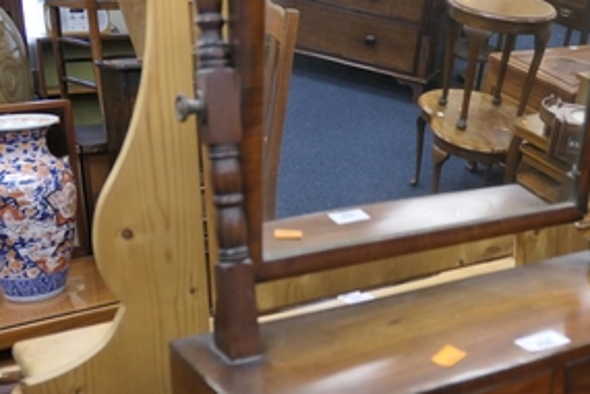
**In this picture, how far from the camera is the blue and white vase near (21, 206)?**
202.8 cm

**How far would I have to move to get from the dressing table mirror near (439, 343) to the mirror support post near (220, 142) in a straight line?**
25.5 cm

**Find the distance between the mirror support post near (220, 142) and the camera.**
106.7 cm

